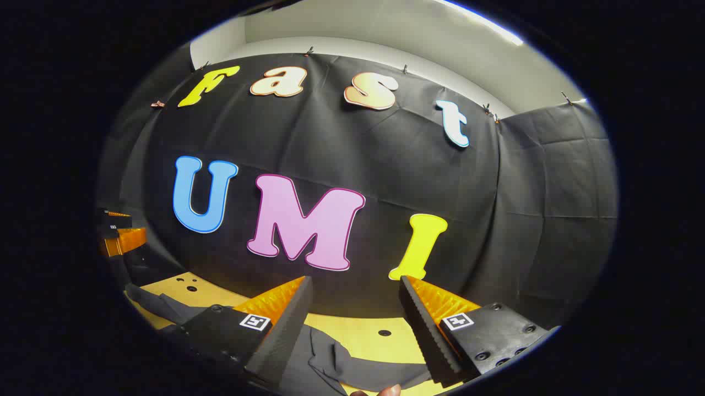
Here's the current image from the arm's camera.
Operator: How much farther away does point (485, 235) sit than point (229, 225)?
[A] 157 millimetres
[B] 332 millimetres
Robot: [A] 157 millimetres
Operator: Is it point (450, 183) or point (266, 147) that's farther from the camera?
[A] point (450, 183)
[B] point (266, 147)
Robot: [A] point (450, 183)
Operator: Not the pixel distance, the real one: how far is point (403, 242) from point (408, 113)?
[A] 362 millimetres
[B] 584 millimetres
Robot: [B] 584 millimetres
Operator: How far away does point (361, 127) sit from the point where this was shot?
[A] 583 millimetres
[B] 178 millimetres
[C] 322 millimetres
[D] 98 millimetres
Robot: [A] 583 millimetres
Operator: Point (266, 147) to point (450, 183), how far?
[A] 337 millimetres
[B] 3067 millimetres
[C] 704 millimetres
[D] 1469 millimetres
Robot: [C] 704 millimetres
